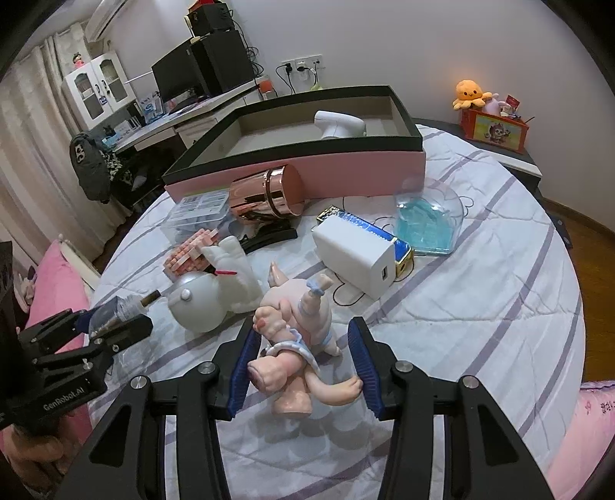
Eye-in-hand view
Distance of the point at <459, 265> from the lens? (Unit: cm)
Around 14.3 cm

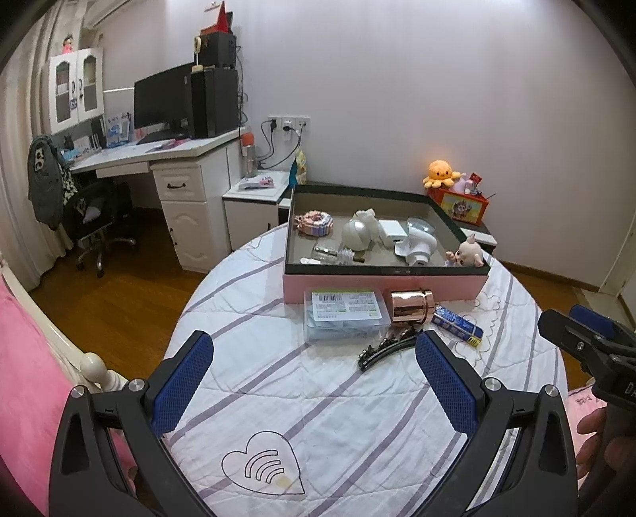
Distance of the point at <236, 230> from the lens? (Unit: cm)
Around 129.9 cm

